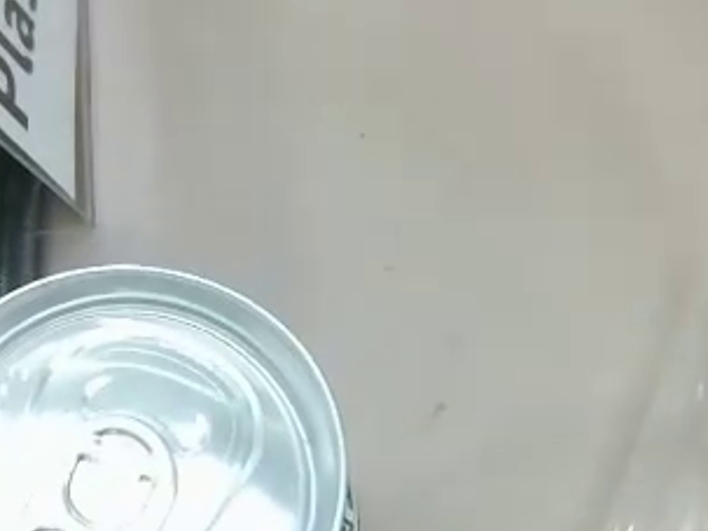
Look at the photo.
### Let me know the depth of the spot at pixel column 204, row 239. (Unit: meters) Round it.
0.25

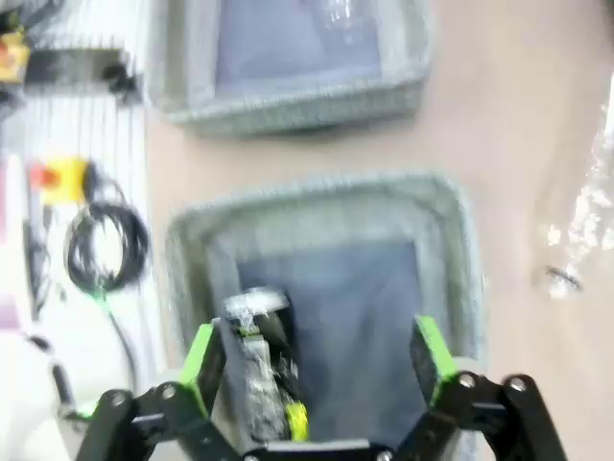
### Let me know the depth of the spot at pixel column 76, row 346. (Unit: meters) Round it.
0.40

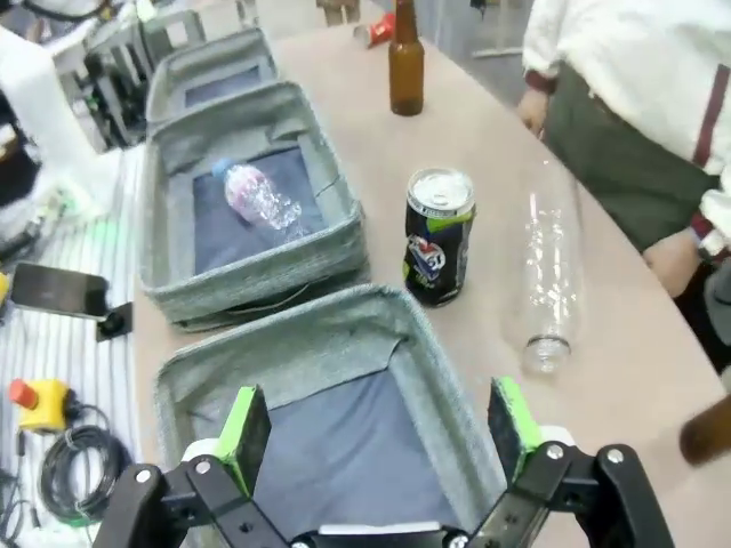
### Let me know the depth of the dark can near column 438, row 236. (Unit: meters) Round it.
0.34

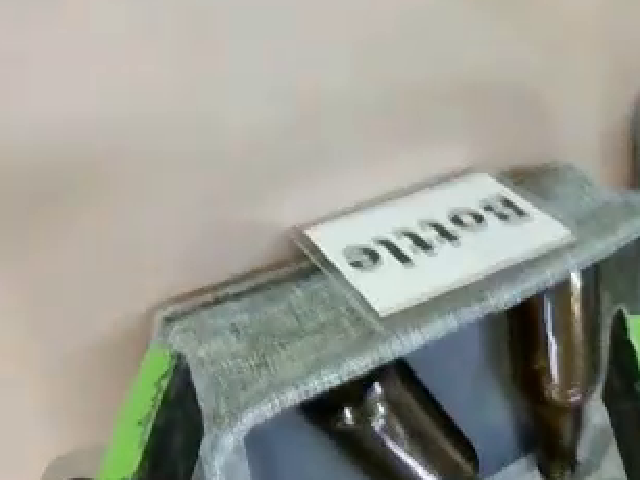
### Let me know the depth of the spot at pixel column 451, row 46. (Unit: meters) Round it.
0.38

